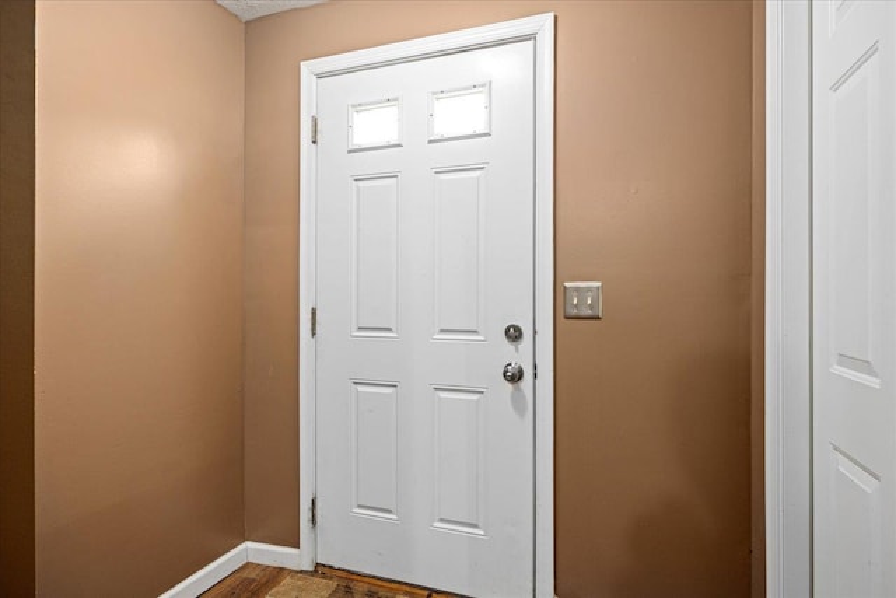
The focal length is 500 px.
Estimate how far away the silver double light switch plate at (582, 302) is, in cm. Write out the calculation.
Opposite edges: (563, 300), (602, 300)
Real size ≈ 13.6 cm
Size in the image = 602 - 563 = 39 px
Distance = focal length · real size / size in the image = 500 · 13.6 / 39 = 174.4 cm
